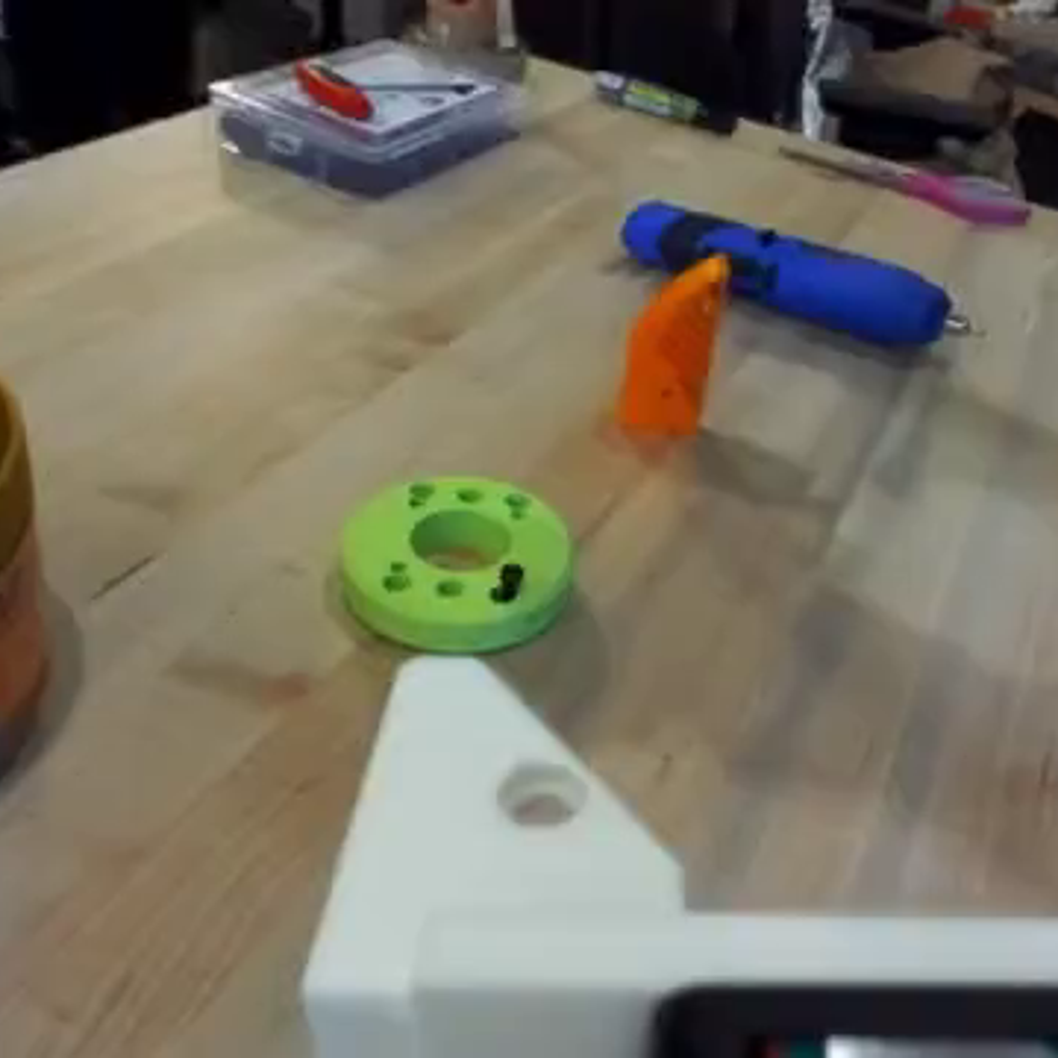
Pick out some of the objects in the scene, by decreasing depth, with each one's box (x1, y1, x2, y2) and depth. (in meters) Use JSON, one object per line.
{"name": "black marker", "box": [594, 71, 738, 135], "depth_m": 0.918}
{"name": "pink handled tool", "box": [782, 144, 1032, 226], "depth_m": 0.859}
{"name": "red utility knife", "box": [294, 62, 373, 120], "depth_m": 0.692}
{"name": "clear plastic box", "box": [209, 41, 523, 197], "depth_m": 0.686}
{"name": "blue electric screwdriver", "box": [623, 203, 970, 347], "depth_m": 0.622}
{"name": "orange plastic wedge", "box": [617, 256, 732, 435], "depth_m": 0.501}
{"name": "green round disc", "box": [341, 479, 573, 652], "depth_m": 0.422}

